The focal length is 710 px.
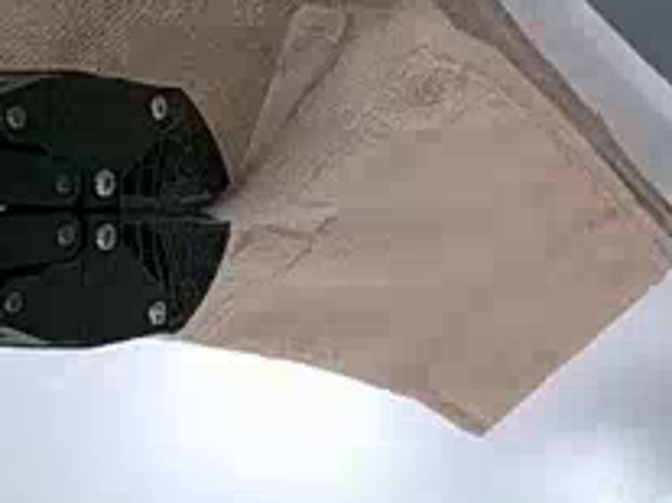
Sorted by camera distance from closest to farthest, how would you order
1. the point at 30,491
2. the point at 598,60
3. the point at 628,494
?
the point at 598,60 → the point at 30,491 → the point at 628,494

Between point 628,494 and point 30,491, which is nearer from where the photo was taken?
point 30,491

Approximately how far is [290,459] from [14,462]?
0.15 m

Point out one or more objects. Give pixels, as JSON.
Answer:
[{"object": "brown towel", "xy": [465, 257]}]

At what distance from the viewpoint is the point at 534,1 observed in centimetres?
30.2

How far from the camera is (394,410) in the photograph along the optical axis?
1.468 ft

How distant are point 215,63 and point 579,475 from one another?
0.43 metres

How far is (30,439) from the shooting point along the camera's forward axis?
401mm

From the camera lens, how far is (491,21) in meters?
0.29

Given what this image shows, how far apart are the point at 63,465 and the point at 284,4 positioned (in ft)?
0.92

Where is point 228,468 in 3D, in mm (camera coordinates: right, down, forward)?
(-61, 129, 447)

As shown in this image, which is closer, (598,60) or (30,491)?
(598,60)

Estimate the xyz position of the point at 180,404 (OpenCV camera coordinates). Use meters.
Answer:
(-0.081, 0.081, 0.407)

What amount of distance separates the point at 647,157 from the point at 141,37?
0.26m

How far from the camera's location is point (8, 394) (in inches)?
14.94

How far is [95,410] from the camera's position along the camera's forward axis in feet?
1.30

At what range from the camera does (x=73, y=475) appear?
0.42 m

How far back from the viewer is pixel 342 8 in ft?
0.90
